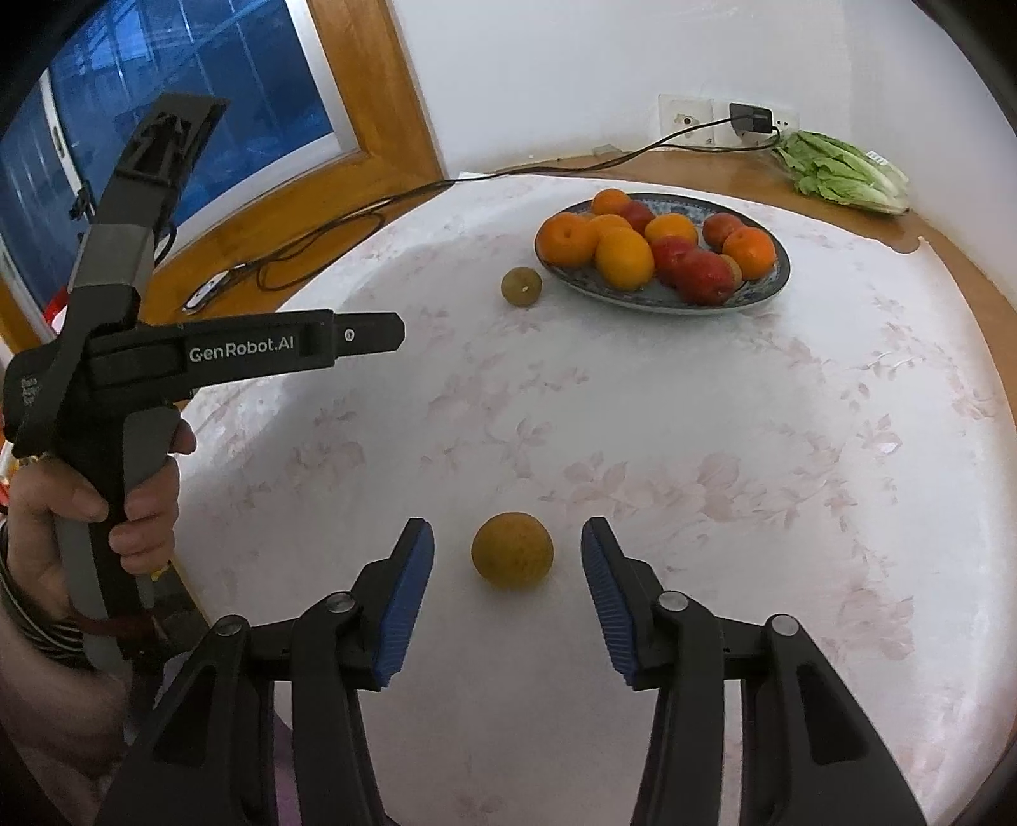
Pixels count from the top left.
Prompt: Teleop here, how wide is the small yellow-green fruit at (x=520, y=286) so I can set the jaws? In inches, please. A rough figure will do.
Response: around 1 inch

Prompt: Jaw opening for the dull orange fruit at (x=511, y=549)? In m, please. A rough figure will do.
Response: around 0.03 metres

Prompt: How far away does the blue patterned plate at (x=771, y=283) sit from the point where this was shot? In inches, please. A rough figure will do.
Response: around 7 inches

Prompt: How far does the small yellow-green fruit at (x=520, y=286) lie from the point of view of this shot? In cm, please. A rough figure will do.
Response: around 22 centimetres

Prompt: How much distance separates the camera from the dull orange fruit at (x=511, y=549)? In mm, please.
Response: around 121 millimetres

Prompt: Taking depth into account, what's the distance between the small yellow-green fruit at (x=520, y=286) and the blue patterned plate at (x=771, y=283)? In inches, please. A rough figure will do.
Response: around 6 inches

